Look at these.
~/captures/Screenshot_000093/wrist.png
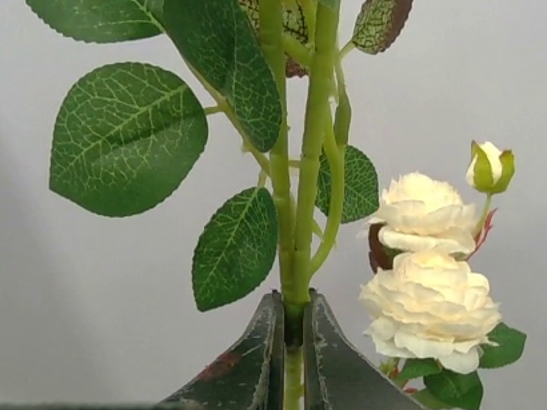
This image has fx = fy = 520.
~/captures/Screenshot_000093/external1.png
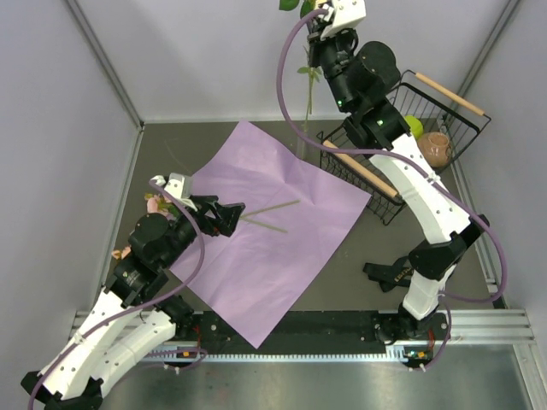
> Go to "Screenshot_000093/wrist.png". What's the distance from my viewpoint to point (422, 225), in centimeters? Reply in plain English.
It's about 29.4 cm away.
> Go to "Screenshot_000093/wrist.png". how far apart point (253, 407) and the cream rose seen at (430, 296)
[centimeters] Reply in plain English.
Around 20.5 cm.
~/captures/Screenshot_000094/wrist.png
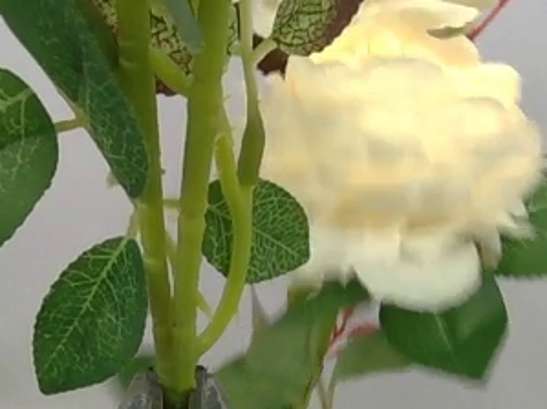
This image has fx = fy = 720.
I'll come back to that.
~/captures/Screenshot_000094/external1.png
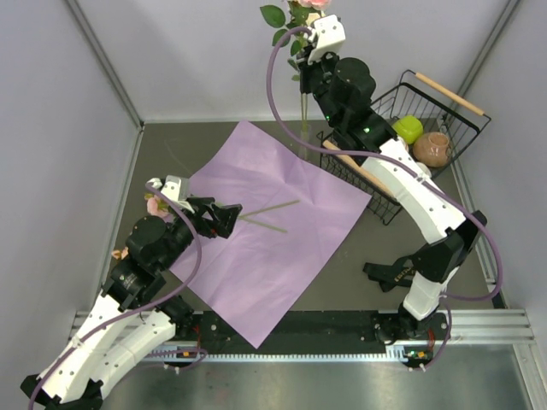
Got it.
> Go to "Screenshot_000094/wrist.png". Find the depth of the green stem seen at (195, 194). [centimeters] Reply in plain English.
It's about 12.0 cm away.
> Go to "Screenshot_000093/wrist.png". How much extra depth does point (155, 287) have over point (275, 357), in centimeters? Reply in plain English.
52.0 cm more distance.
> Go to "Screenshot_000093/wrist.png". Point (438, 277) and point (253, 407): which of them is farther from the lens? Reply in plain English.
Point (438, 277) sits farther back.
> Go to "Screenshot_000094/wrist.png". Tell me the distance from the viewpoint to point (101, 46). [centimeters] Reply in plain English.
Somewhere near 10.7 cm.
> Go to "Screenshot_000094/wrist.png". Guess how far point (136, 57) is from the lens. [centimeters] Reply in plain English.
Approximately 10.8 cm.
